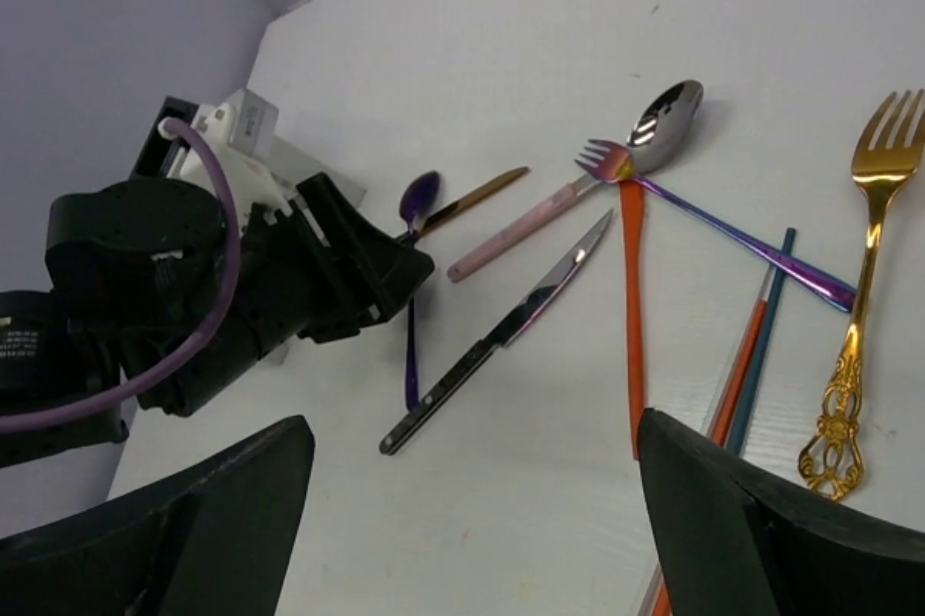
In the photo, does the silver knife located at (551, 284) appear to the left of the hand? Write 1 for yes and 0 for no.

0

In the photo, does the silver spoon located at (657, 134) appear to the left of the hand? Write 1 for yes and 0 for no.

0

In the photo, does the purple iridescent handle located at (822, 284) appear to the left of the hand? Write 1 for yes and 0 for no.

0

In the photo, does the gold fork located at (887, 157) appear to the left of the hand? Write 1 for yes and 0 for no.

0

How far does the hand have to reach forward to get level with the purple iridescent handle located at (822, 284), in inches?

about 4.8 in

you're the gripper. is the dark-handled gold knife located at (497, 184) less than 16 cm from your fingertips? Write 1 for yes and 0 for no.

0

